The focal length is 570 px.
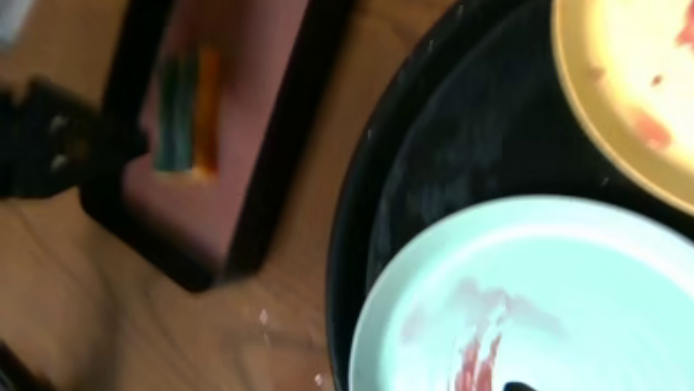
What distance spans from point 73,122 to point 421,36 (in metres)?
0.198

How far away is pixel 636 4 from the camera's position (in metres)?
0.250

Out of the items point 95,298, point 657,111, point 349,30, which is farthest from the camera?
point 95,298

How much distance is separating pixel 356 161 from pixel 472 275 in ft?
0.282

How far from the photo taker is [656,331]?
24.7 centimetres

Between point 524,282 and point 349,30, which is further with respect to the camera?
point 349,30

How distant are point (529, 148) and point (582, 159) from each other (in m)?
0.024

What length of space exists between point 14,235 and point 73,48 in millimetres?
216

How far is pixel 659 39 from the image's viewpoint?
24.7 centimetres

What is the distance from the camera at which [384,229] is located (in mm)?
324

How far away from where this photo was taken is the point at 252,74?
1.288ft

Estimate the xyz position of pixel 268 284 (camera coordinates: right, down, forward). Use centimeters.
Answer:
(-5.2, 5.9, 37.4)

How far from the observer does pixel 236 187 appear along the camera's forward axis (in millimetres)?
392

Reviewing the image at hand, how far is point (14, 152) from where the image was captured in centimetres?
28.9

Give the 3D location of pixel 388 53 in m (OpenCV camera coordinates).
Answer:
(0.022, -0.080, 0.337)

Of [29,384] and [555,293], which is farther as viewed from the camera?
[29,384]

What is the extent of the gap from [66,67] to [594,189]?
0.496 meters

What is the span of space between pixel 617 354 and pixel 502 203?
80 mm

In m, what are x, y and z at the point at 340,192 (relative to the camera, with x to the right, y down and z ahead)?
(-0.004, -0.001, 0.323)

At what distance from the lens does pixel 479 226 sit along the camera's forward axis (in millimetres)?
284

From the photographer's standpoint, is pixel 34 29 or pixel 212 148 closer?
pixel 212 148

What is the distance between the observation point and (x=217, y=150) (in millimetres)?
407

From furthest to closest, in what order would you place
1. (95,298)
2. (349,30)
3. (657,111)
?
1. (95,298)
2. (349,30)
3. (657,111)
